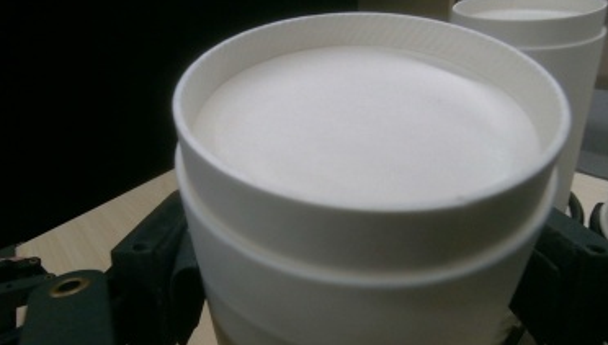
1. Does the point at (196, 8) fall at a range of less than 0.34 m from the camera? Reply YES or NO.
NO
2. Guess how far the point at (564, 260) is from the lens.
0.067 m
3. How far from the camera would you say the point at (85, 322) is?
0.054 m
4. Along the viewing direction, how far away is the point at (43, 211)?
0.680 m
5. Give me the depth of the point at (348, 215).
0.042 m
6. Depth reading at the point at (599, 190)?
0.399 m
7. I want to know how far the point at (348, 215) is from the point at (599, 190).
0.490 m
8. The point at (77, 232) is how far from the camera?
0.471 m
